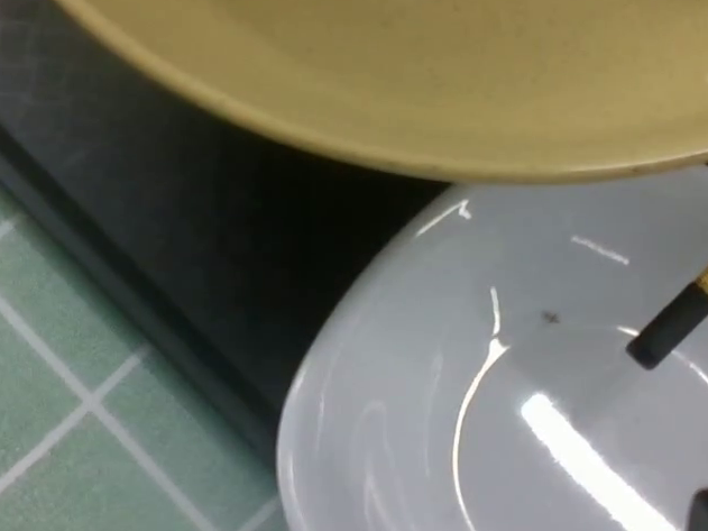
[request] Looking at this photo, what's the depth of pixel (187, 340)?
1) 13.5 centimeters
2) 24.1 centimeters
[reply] 2
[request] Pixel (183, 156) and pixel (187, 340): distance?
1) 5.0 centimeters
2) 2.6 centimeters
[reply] 1
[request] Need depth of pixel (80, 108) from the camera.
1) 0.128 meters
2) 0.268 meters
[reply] 2
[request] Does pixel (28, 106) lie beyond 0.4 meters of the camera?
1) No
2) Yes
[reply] 1
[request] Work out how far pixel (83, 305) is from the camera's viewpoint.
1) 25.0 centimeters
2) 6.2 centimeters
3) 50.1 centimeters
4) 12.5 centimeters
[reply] 1
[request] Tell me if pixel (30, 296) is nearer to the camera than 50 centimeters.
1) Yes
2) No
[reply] 1
